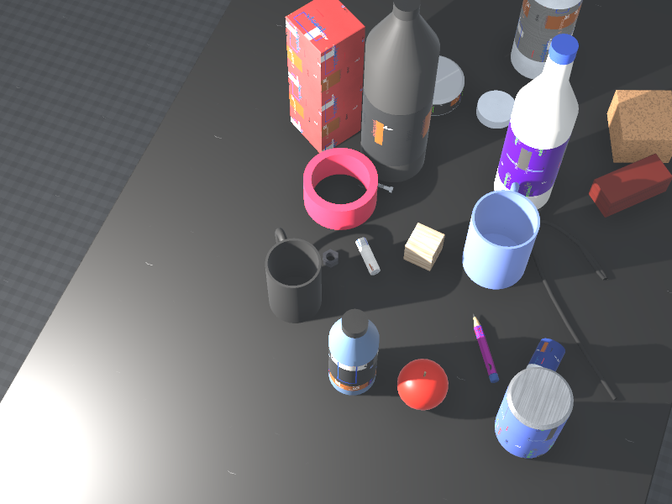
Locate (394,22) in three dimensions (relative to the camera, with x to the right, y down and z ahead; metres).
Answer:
(0.066, -0.260, 1.242)

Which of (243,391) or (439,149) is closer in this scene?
(243,391)

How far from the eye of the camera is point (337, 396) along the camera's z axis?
52.48 inches

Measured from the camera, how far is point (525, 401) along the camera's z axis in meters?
1.215

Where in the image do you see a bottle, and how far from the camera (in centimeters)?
(353,353), 123.4 centimeters

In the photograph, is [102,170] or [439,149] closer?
[439,149]

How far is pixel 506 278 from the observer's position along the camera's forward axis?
137.8 centimetres

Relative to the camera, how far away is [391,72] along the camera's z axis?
127.3 cm

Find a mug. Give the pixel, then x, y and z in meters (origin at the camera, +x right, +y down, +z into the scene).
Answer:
(293, 270), at (-0.054, 0.024, 1.391)

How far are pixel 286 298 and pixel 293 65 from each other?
11.95 inches

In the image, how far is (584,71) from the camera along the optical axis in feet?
5.143

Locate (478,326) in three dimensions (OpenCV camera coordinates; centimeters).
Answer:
(17.7, 9.2, 136.7)

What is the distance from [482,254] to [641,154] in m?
0.300

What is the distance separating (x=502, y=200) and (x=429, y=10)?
0.395 m

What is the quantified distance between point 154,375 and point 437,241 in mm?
390

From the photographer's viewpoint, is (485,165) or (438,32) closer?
(485,165)

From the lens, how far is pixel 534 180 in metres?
1.387

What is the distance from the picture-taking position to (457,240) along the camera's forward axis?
1436 millimetres

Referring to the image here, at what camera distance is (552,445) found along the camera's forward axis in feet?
4.243
